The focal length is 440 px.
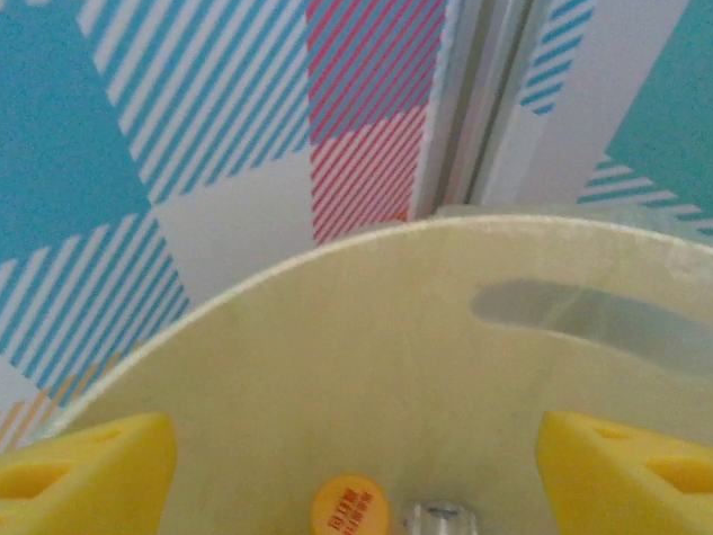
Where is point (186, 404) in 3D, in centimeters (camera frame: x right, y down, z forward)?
(-4.3, 3.5, 11.0)

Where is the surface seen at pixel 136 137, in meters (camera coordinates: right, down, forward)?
(-0.089, -0.052, 0.177)

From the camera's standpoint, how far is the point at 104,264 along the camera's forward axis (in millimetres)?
205

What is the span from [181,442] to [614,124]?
246 millimetres

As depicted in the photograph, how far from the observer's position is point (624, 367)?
0.165m

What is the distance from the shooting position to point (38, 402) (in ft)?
0.774

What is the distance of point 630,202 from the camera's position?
0.241m

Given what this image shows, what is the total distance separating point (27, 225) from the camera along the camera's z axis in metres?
0.172

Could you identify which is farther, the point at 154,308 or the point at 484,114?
the point at 484,114

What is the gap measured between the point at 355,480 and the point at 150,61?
17.6 cm

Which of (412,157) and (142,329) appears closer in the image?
(142,329)

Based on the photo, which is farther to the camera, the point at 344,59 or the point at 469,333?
the point at 344,59

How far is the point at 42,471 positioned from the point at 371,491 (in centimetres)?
12.5

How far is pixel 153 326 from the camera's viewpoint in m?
0.252

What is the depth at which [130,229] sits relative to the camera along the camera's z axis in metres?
0.202

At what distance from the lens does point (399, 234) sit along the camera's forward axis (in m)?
0.128

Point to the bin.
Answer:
(370,357)

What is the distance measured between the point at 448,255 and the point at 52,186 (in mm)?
152
